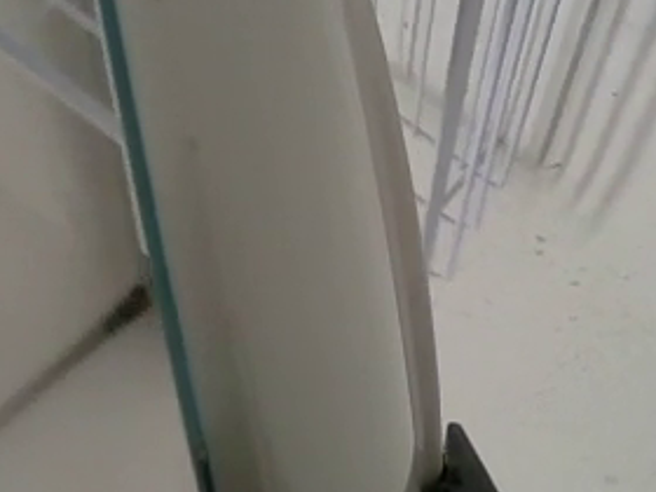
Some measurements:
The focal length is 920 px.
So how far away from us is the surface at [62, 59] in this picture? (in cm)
Roughly 72.8 cm.
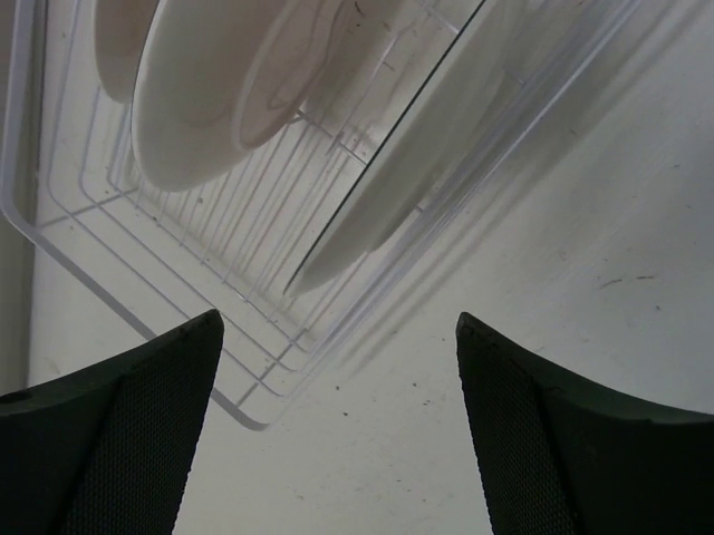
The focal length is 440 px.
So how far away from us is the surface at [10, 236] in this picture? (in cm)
Roughly 56.5 cm.
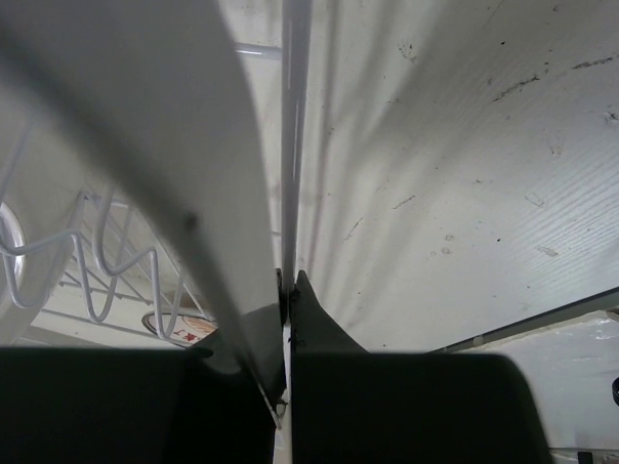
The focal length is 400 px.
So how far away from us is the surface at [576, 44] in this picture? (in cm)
Roughly 12.0 cm.
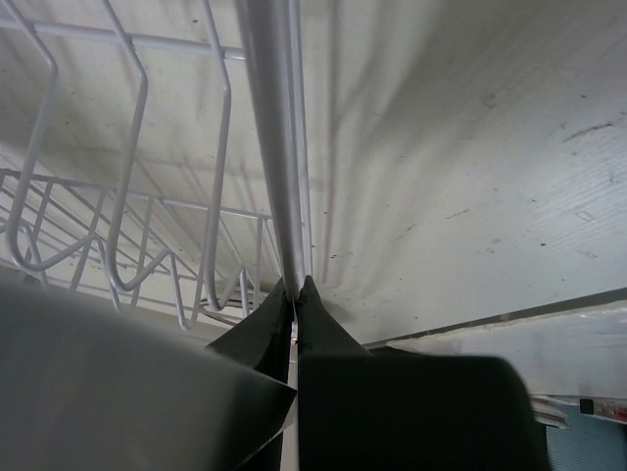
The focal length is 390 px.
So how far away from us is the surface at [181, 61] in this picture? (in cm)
Roughly 14.8 cm.
